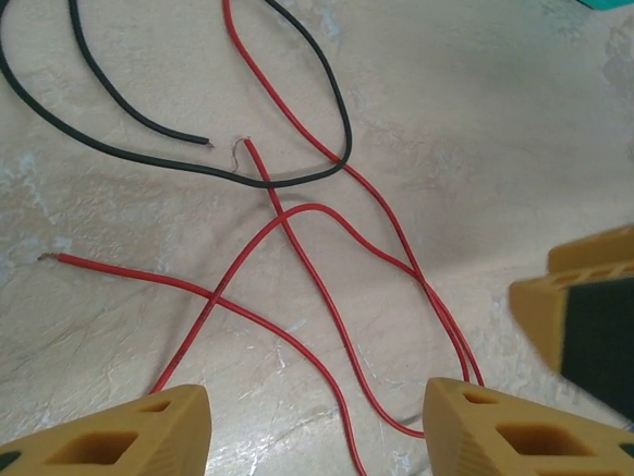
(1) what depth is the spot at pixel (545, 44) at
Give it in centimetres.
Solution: 36.6 cm
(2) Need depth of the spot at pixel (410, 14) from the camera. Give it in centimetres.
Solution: 27.8 cm
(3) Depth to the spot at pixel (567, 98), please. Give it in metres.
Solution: 0.373 m
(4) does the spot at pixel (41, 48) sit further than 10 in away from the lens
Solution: no
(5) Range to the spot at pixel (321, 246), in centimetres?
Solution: 21.9 cm
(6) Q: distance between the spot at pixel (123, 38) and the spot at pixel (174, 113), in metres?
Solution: 0.037 m
